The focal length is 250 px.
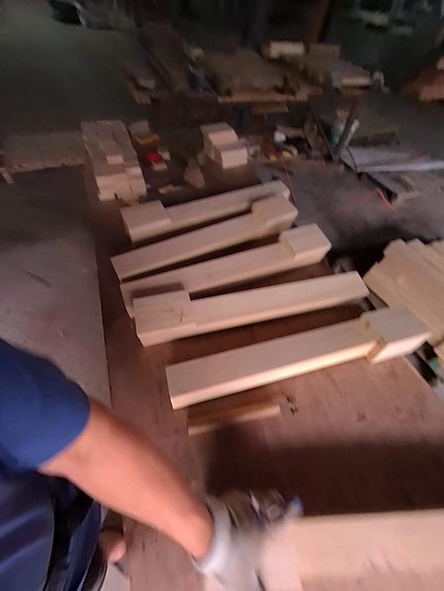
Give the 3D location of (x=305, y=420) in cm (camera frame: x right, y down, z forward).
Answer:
(21.7, 32.3, 65.6)

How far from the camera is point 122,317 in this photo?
0.861 m

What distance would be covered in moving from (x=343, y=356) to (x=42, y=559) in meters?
0.710

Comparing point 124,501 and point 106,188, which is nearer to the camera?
point 124,501

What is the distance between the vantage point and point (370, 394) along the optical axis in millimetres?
709

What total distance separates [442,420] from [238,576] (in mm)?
627

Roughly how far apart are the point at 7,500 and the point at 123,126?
1535mm

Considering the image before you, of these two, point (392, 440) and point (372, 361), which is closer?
point (392, 440)

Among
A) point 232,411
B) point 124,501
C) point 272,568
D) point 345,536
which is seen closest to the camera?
point 124,501

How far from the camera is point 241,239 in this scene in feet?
3.270

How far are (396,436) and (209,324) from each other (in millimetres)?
557

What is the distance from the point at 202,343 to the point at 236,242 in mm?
435

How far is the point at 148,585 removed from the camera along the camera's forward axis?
45.7 centimetres

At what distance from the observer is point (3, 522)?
22.1cm

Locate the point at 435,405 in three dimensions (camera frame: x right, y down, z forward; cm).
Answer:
(57.9, 29.7, 68.7)

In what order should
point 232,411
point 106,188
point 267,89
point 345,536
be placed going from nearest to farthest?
point 345,536 < point 232,411 < point 106,188 < point 267,89

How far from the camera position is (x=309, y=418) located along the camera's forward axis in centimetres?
66.0

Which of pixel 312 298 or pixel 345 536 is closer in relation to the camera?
pixel 345 536

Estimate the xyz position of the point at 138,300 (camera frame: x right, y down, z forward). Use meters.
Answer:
(-0.236, 0.014, 0.713)

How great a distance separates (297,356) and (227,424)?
0.246 m

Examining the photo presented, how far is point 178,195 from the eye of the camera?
4.402 ft

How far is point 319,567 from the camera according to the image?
430mm

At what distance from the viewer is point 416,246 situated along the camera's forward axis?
1528mm
